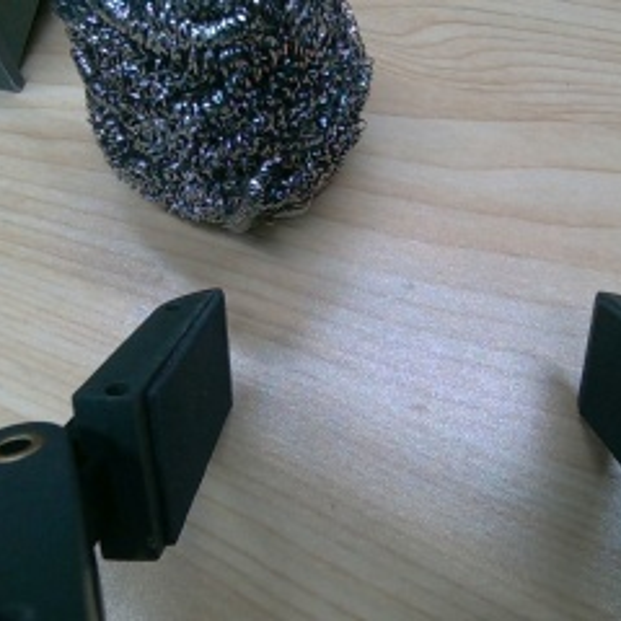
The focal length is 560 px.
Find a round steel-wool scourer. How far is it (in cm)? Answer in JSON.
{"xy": [226, 81], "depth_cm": 9.1}
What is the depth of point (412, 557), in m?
0.094
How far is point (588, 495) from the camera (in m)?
0.099
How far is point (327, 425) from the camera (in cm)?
10.5
